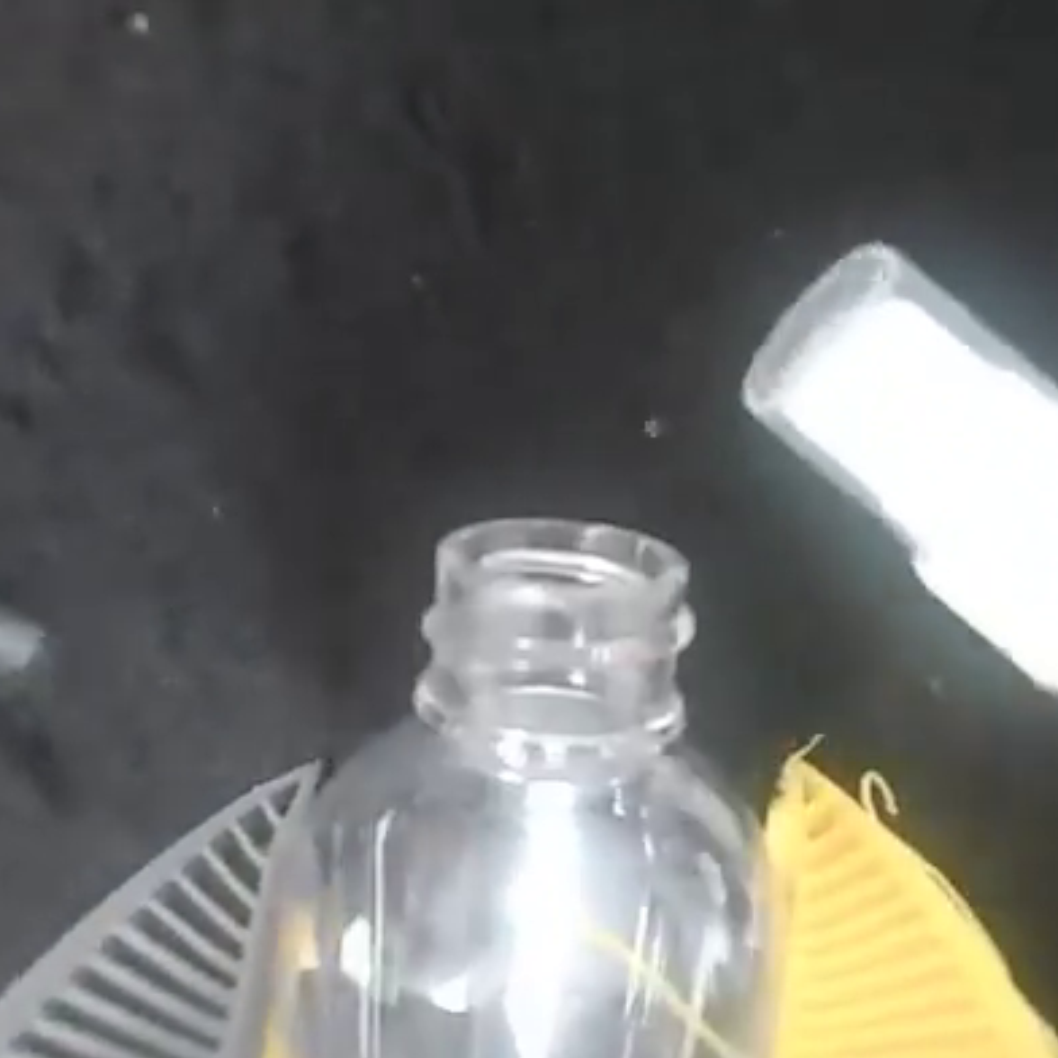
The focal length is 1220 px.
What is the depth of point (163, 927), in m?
0.102
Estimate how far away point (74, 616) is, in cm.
13.3
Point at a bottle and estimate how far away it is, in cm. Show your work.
Position in the image: (516, 889)
Endpoints: (268, 908), (759, 908)
Apparent span = 759 - 268 = 491 px
True span ≈ 4.3 cm
Depth = focal length × true span / apparent span = 1220 × 4.3 / 491 = 10.7 cm
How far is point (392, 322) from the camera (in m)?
0.121
